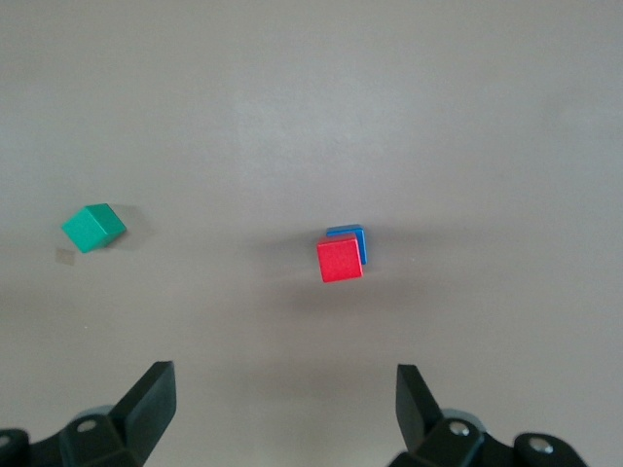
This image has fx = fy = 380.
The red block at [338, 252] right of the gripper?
yes
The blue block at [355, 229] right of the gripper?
yes
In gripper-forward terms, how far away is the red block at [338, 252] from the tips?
291 mm in the pointing direction.
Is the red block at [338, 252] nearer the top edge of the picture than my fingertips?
Yes.
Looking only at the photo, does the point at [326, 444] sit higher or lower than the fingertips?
The point at [326, 444] is lower in the photo.
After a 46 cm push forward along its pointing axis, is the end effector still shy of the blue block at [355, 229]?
no
